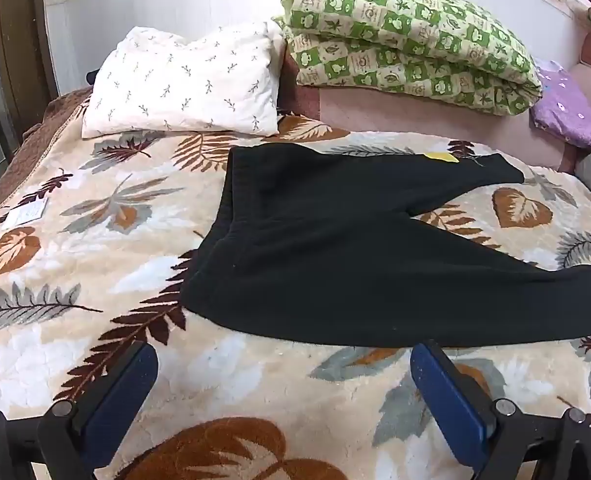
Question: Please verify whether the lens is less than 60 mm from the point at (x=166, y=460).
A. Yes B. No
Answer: B

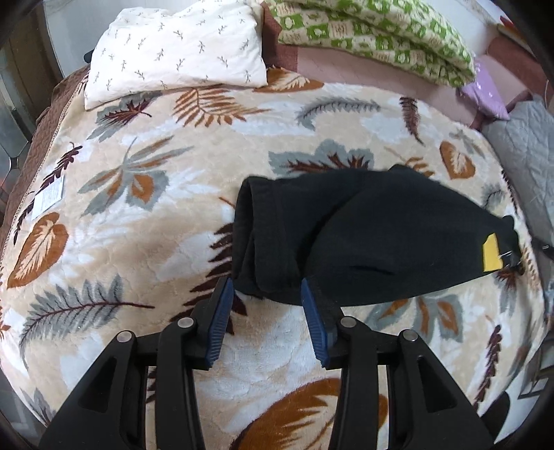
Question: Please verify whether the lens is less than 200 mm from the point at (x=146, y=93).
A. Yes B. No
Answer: B

